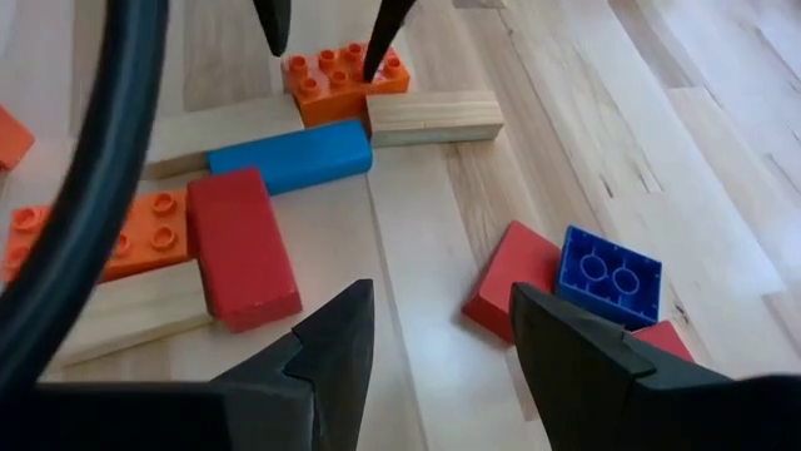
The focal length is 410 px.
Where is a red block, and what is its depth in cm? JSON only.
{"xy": [248, 277], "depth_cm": 15.2}
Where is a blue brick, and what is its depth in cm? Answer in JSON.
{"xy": [302, 158], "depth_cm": 19.6}
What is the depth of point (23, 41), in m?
0.217
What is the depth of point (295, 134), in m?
0.200
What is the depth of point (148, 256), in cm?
16.0
